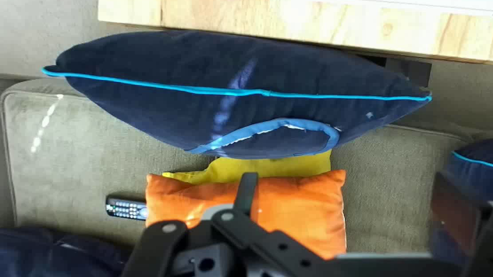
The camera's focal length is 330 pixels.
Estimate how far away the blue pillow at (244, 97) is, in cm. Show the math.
Real size ≈ 42.4 cm
Edges: (46, 74), (402, 116)
Size in the image = √((402 − 46)² + (116 − 74)²) = 358 px
Depth = focal length × real size / size in the image = 330 × 42.4 / 358 = 39.1 cm
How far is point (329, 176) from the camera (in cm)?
57.6
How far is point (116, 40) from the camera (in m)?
0.388
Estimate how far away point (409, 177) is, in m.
0.706
